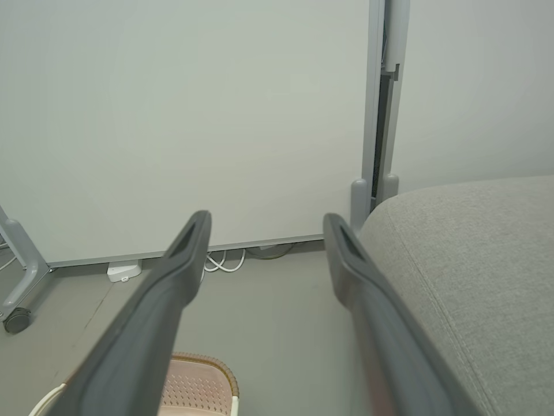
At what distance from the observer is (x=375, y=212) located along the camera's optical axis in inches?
18.55

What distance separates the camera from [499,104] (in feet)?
2.08

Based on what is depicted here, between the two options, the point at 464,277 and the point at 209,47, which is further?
the point at 209,47

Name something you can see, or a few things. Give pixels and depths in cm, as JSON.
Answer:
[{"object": "basket", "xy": [199, 381], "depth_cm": 46.9}]

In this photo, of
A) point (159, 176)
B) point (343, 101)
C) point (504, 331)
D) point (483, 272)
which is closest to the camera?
point (504, 331)

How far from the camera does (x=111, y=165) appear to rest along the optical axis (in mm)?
668

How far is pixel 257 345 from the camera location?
2.054 feet

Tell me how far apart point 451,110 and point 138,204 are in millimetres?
796

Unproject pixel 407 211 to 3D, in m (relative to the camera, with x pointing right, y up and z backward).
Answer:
(0.188, -0.005, -0.410)

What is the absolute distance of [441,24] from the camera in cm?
54.7

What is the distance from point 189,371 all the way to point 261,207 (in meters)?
0.41

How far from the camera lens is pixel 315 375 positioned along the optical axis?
22.02 inches

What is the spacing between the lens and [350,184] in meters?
0.73

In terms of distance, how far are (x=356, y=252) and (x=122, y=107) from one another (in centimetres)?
67.0

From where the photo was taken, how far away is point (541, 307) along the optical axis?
0.24 m

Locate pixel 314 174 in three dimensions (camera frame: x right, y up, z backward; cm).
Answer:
(9.2, 8.3, -70.7)

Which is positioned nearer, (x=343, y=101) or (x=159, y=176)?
(x=343, y=101)

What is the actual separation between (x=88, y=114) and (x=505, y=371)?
786 mm
